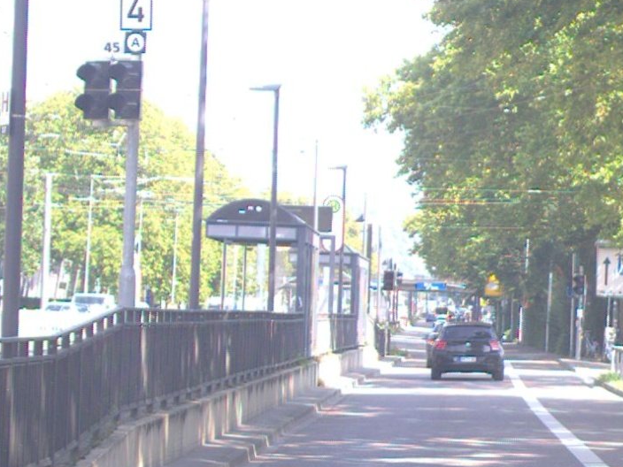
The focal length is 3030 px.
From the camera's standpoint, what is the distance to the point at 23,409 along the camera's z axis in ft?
58.6

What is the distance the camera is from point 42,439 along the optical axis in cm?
1881

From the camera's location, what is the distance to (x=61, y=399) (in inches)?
776

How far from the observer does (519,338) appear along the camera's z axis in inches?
2851

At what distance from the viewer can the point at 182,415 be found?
26531 mm

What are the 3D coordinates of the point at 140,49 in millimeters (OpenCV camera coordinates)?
(-1555, -1664, 27835)

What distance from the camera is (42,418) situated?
18.7m

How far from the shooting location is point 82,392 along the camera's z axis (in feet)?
67.7

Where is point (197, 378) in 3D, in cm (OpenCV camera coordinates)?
(-111, 141, 2964)

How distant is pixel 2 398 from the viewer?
55.9 ft

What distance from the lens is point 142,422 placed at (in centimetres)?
2389
